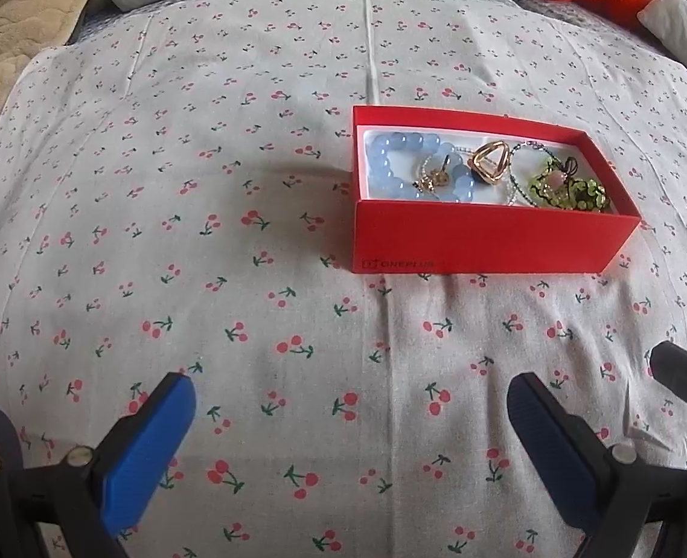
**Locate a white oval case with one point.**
No white oval case in view, so I can't say.

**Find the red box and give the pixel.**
<485, 239>

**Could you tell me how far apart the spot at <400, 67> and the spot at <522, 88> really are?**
5.4 in

